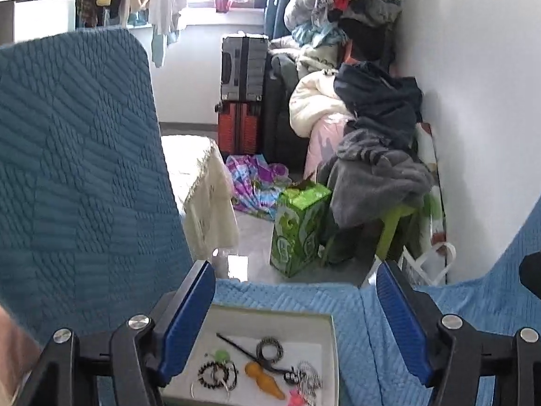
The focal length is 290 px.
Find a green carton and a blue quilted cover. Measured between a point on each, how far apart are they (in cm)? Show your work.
Green carton: pixel (302, 204), depth ≈ 99.1 cm
Blue quilted cover: pixel (50, 183), depth ≈ 18.5 cm
Gap in the image plane ≈ 24.6 cm
Depth gap = 99.1 - 18.5 = 80.6 cm
Straight-line distance = √(gap in the image plane² + depth gap²) = √(24.6² + 80.6²) = 84.3 cm
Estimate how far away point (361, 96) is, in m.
1.126
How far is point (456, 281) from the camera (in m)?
0.878
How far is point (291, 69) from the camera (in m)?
1.522
